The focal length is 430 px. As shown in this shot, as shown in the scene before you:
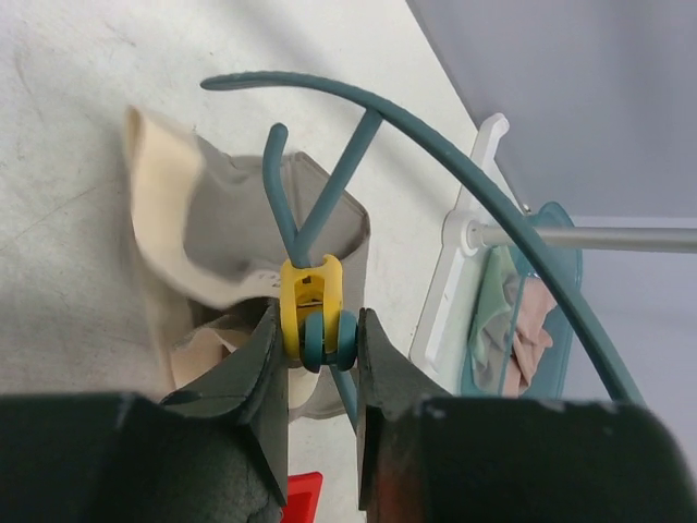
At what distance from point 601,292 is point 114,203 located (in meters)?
0.766

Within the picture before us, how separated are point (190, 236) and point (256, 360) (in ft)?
0.606

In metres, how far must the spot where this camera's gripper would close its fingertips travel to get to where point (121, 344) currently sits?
0.156

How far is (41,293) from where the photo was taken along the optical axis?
8.22 inches

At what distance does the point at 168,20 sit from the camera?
0.805ft

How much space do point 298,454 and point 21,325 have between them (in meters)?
0.203

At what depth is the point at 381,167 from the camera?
0.420m

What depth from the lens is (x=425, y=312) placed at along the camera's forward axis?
1.654ft

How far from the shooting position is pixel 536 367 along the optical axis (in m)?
0.721

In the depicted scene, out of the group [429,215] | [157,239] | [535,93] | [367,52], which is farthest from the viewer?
[535,93]

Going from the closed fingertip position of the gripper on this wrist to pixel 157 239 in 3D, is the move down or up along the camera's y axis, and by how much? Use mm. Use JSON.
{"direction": "up", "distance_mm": 32}

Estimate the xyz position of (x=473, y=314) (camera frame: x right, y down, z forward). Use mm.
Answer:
(186, 70, 627)

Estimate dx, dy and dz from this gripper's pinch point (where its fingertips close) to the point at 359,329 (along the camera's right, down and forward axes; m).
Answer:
(0.009, 0.001, -0.029)

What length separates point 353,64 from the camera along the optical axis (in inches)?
14.77

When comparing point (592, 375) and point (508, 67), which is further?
point (592, 375)

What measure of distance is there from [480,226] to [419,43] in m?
0.218

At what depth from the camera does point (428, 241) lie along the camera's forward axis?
50.5cm

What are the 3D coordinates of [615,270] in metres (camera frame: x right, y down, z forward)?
(0.468, 0.008, 0.737)

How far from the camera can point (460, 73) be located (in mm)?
537

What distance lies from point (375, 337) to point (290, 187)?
0.774ft

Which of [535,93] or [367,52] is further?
[535,93]

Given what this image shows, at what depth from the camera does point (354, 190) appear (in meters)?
0.391

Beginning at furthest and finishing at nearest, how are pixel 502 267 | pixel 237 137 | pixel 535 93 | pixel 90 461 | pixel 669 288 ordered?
pixel 669 288
pixel 502 267
pixel 535 93
pixel 237 137
pixel 90 461

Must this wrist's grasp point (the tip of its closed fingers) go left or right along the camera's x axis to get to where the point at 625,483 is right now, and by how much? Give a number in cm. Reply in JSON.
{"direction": "right", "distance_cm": 2.5}

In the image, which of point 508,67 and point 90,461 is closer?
point 90,461

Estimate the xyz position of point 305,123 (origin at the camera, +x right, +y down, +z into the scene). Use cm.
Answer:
(-3.2, -11.2, 33.7)

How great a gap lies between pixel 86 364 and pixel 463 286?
474 millimetres
